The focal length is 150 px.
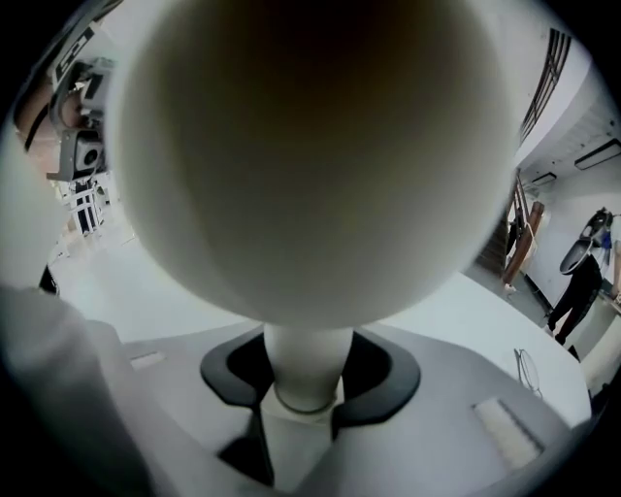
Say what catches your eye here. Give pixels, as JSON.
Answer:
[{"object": "stem", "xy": [308, 365]}]

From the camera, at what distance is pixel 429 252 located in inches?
3.43
